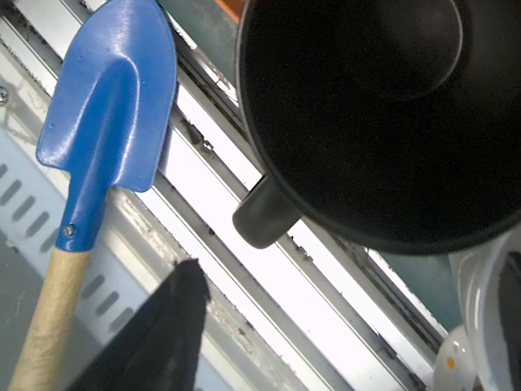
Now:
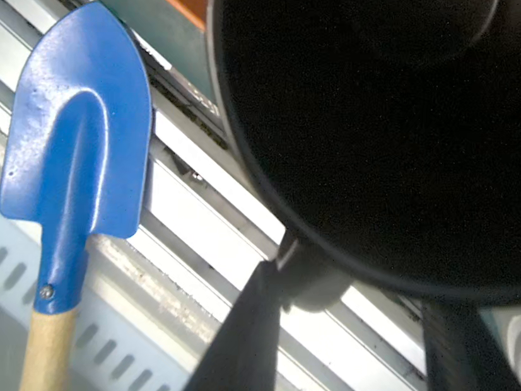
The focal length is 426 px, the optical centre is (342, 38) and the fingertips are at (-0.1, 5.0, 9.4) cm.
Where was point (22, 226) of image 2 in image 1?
[52, 176]
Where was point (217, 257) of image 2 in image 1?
[217, 223]
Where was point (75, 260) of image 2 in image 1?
[95, 207]
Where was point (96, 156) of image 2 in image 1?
[125, 118]
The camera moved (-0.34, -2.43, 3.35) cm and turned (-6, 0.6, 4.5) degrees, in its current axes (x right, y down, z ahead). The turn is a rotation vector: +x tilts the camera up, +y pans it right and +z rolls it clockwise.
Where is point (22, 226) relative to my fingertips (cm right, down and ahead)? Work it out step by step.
In image 1: (52, 176)
Lens distortion: small
Corrected for the turn = (52, 176) rotated by (6, -0.6, -4.5) degrees = (64, 151)
Disparity in y = 151 − 226 = -75 px
Pixels from centre = 151 − 38 = 113 px
Depth = (focal length × move down − pixels from centre × move ahead) ÷ disparity = (426 × (-2.43) − 113 × 3.35) ÷ (-75) = (-1035.18 − 378.55) ÷ (-75) = -1413.73 ÷ (-75) = 18.8 cm
Right of the camera ≈ -14.2 cm
Down from the camera ≈ 7.9 cm
From the fingertips = (right, down, depth) − fingertips = (-14.2, 7.9, 18.8) − (-0.1, 5.0, 9.4) = (-14.1, 2.9, 9.4) cm
Would closing now pinch that exact spot? no
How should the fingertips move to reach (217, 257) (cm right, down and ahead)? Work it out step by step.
In image 1: (217, 223)
Lens distortion: small
Corrected for the turn = (217, 223) rotated by (6, -0.6, -4.5) degrees = (230, 181)
Disparity in y = 181 − 257 = -76 px
Pixels from centre = 181 − 38 = 143 px
Depth = (focal length × move down − pixels from centre × move ahead) ÷ disparity = (426 × (-2.43) − 143 × 3.35) ÷ (-76) = (-1035.18 − 479.05) ÷ (-76) = -1514.23 ÷ (-76) = 19.9 cm
Right of the camera ≈ -5.9 cm
Down from the camera ≈ 9.7 cm
From the fingertips = (right, down, depth) − fingertips = (-5.9, 9.7, 19.9) − (-0.1, 5.0, 9.4) = (-5.8, 4.7, 10.5) cm
Would closing now pinch that exact spot? no
